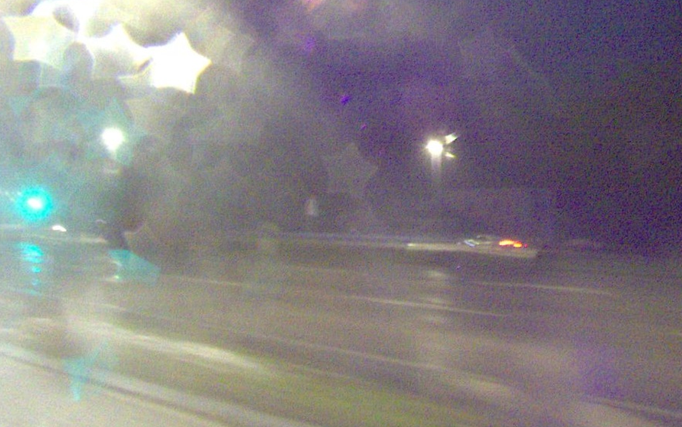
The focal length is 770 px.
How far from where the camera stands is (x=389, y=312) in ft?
37.2

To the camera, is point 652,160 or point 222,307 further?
point 652,160

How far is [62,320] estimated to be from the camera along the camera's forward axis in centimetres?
1019

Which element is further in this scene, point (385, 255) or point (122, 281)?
point (385, 255)

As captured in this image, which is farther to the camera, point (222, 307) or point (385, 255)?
point (385, 255)

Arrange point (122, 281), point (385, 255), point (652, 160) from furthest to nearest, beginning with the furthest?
point (385, 255) > point (652, 160) > point (122, 281)

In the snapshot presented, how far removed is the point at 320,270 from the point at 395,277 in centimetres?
295

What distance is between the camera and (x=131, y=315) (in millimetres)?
11593

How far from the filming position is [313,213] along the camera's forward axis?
7689 cm

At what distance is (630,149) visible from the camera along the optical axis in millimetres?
23730

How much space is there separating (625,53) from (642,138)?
263cm

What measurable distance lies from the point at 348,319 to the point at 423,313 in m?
1.26

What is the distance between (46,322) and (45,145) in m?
2.22

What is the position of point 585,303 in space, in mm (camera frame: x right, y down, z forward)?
(3826, 1373, 11784)

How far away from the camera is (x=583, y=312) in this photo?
10.9 metres

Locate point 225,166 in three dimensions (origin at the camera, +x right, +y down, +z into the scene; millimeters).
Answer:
(-8143, -3222, 56078)

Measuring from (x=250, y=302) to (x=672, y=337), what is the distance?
695 centimetres

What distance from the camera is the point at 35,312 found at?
10.4 metres

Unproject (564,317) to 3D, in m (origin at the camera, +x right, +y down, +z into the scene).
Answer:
(3.09, 1.39, 10.41)

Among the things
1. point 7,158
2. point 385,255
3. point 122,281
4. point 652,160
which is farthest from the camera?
point 385,255

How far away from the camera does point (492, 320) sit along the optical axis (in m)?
10.2

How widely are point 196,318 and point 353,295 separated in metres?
3.49

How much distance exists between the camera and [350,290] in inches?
576
